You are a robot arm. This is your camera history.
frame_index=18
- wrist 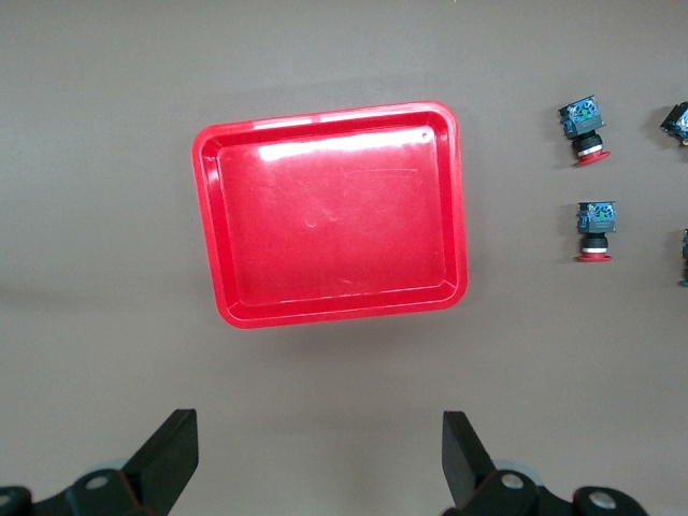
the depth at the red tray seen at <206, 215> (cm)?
52.9 cm
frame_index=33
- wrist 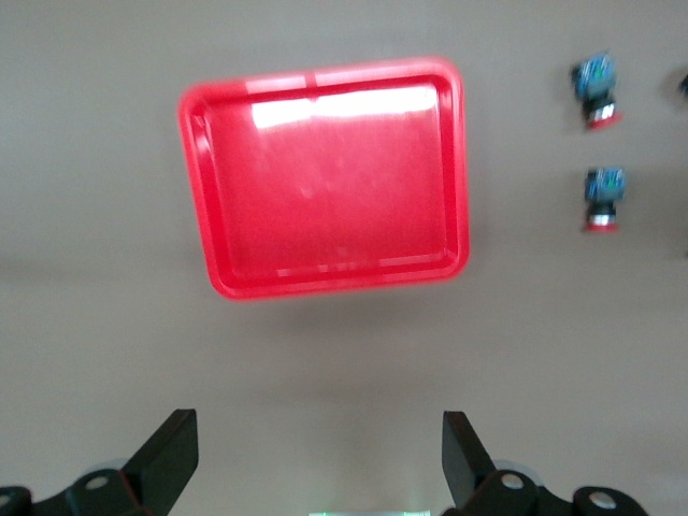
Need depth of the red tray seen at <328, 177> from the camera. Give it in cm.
52.5 cm
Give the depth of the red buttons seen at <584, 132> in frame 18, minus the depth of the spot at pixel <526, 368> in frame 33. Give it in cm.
-8.2 cm
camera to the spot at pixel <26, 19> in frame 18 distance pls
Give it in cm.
51.3 cm
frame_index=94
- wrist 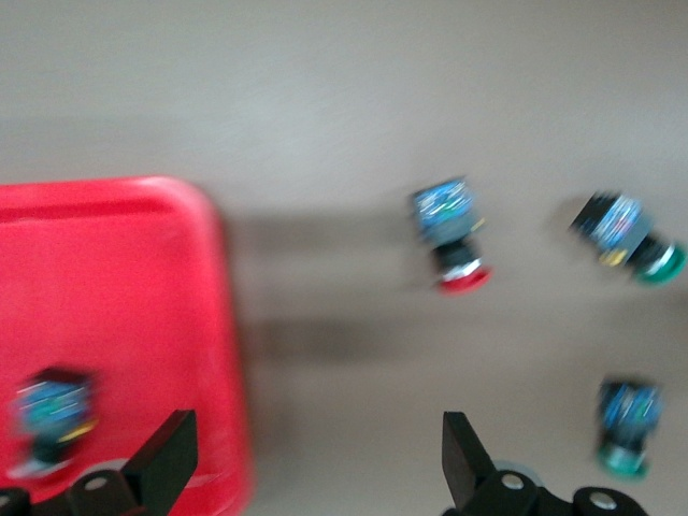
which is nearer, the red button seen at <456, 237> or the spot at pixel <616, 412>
the red button seen at <456, 237>
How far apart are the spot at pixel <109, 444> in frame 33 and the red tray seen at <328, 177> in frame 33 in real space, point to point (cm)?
51.8 cm
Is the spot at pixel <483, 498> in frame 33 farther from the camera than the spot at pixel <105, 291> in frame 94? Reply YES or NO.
NO
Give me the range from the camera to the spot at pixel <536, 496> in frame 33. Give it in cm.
10.0 cm
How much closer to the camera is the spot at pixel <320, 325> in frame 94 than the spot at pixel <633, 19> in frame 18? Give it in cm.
18.9 cm
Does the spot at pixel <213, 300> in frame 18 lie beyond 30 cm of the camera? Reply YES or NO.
YES
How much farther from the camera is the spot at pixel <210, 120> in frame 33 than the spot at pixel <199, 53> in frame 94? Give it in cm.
23.3 cm
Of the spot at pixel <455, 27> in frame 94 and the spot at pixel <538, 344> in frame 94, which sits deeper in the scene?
the spot at pixel <538, 344> in frame 94
